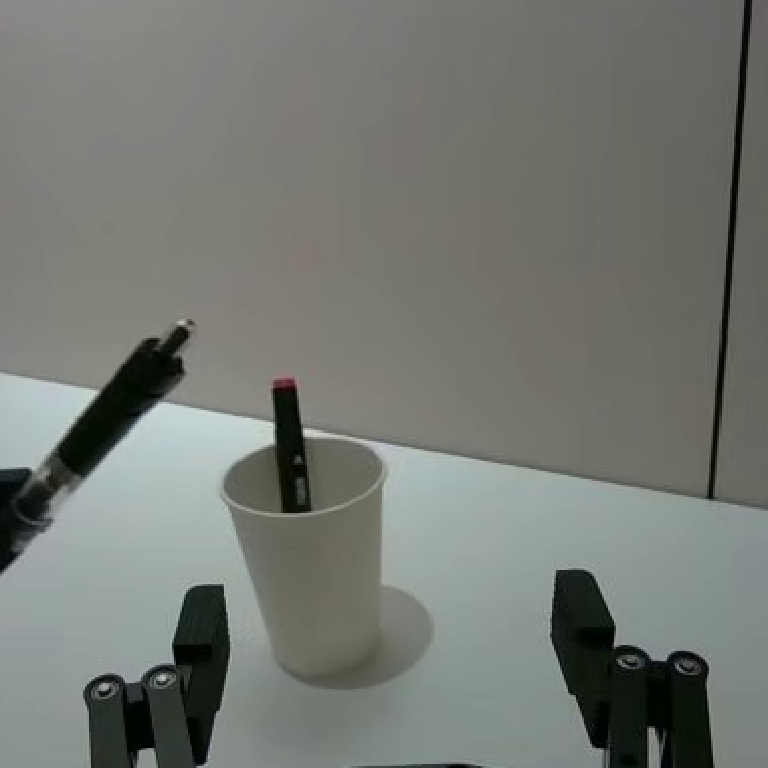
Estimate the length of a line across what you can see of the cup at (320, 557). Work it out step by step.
Real size ≈ 7.0 cm
Edges: (245, 557), (378, 557)
Size in the image = 378 - 245 = 133 px
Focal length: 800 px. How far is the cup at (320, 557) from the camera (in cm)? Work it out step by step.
Distance from the camera = focal length · real size / size in the image = 800 · 7.0 / 133 = 42.1 cm
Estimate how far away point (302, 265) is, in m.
0.669
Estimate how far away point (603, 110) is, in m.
0.506
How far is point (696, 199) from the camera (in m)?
0.499
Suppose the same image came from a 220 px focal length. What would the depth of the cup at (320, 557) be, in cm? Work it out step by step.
Distance from the camera = focal length · real size / size in the image = 220 · 7.0 / 133 = 11.6 cm
